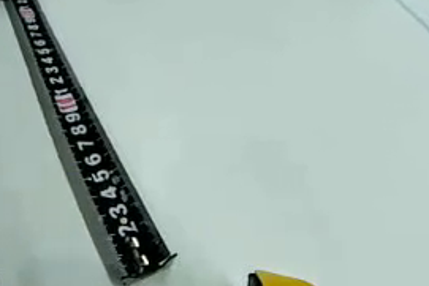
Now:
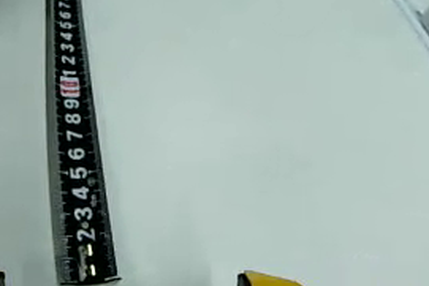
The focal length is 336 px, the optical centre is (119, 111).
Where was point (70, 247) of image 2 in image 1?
[116, 244]
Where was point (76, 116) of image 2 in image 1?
[81, 126]
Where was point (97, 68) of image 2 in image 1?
[84, 81]
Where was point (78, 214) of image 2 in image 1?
[113, 212]
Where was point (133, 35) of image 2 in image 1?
[108, 44]
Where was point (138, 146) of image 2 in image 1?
[146, 138]
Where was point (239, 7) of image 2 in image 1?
out of view
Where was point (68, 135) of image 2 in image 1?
[80, 145]
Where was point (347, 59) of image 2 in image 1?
[304, 11]
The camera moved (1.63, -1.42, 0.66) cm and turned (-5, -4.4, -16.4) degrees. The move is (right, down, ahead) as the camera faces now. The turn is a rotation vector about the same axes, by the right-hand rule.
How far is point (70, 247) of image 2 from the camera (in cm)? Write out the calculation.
Match in image 1: (116, 244)
Lens distortion: too large to triangulate
Estimated depth ≈ 13.8 cm
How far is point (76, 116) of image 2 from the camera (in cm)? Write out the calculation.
Match in image 1: (81, 126)
Lens distortion: small
With the camera's turn undone = (81, 126) rotated by (5, 4.4, 16.4) degrees = (108, 89)
Shift in x = 108 - 76 = 32 px
Pixels from centre = 108 - 119 = -11 px
Depth = (focal length · move right - pixels from centre · move ahead) / shift = (336 · 1.63 - (-11) · 0.66) / 32 = (547.68 - (-7.26)) / 32 = 554.94 / 32 = 17.3 cm
